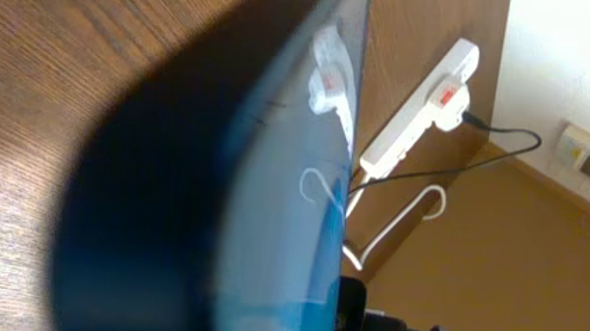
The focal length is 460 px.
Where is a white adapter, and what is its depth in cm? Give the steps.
Position in the image: (437, 97)
Endpoints: (375, 179), (479, 56)
Size in pixels = √((479 - 375)² + (179 - 56)²) = 161 px
Real size ≈ 21.0 cm
Distance = focal length · real size / size in pixels = 460 · 21.0 / 161 = 60.0 cm
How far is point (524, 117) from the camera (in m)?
0.850
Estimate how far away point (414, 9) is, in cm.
45.4
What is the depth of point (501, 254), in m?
0.945
